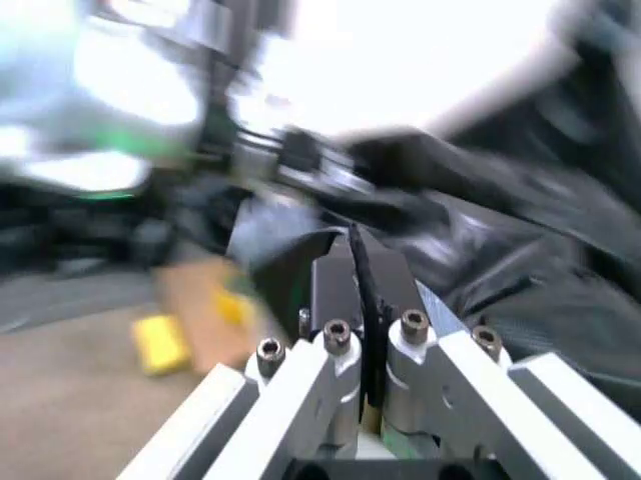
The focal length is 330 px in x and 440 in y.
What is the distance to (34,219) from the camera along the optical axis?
0.76 m

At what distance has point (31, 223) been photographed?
75.3 centimetres

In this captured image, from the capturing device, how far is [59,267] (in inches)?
30.59

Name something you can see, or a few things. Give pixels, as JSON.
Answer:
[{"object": "garbage bag", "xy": [542, 271]}]

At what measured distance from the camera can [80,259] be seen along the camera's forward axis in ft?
2.61

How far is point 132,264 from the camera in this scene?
33.24 inches

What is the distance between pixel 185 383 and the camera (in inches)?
25.50
